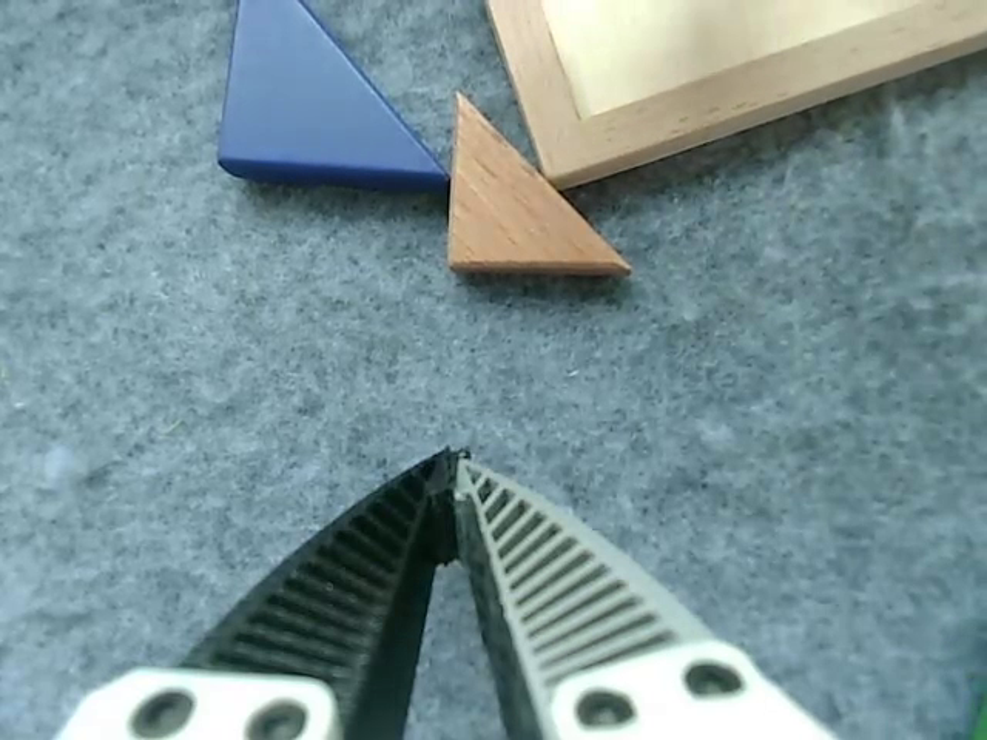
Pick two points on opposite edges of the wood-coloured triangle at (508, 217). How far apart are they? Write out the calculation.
Real span ≈ 2.3 cm
Opposite edges: (455, 269), (545, 181)
Span in the image = √((545 − 455)² + (269 − 181)²) = 126 px
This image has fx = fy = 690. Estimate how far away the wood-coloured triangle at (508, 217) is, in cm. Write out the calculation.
Depth = focal length × real span ÷ span in the image = 690 × 2.3 ÷ 126 = 12.6 cm
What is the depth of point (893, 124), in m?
0.131
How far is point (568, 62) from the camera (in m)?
0.138
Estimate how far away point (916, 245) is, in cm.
12.8
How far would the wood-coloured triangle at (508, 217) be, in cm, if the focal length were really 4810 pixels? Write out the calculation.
Depth = focal length × real span ÷ span in the image = 4810 × 2.3 ÷ 126 = 87.8 cm
